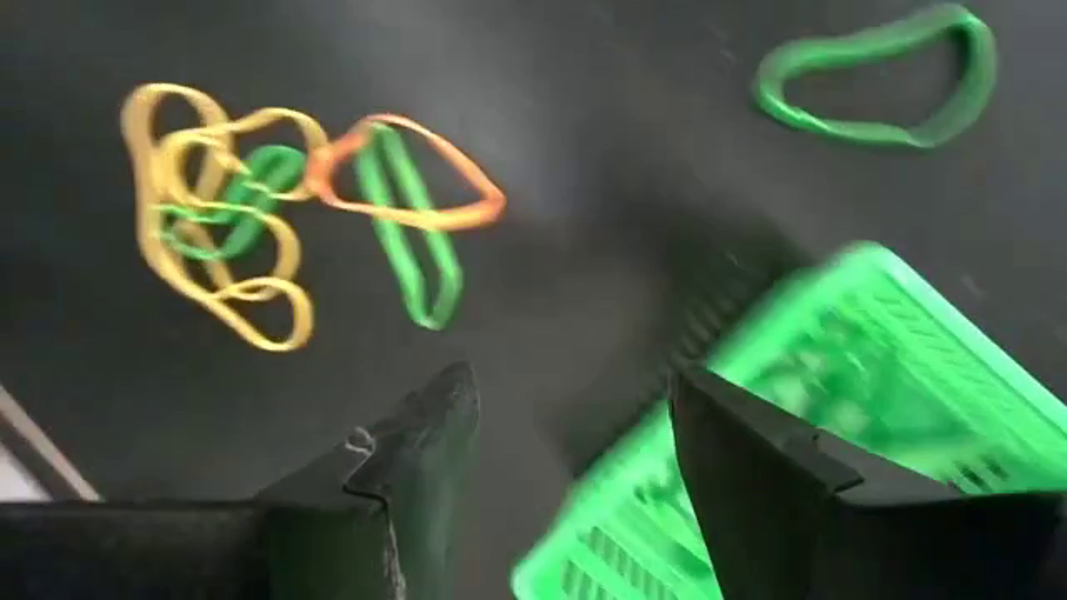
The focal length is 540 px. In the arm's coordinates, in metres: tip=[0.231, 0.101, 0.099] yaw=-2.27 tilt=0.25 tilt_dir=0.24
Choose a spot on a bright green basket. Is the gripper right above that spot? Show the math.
Bright green basket: at (836, 415)
Where the gripper would land: (613, 290)
Gap right in the image ~ 0.083 m
Gap up in the image ~ -0.044 m
Image right, in the arm's axes = (cos(yaw), sin(yaw)) = (cos(-2.27), sin(-2.27)) = (-0.644, -0.765)
Image up, in the arm's axes = (-sin(yaw), cos(yaw)) = (0.765, -0.644)
Move = gap right * image right + gap up * image up = 0.083 * (-0.644, -0.765) + (-0.044) * (0.765, -0.644) = (-0.087, -0.035) m
Goal = tip + move = (0.231, 0.101) + (-0.087, -0.035) = (0.144, 0.066) m
Distance to move = sqrt((-0.087)**2 + (-0.035)**2) = 0.094 m
Lined up (within 0.02 m)? 0.094 >= 0.02, so no
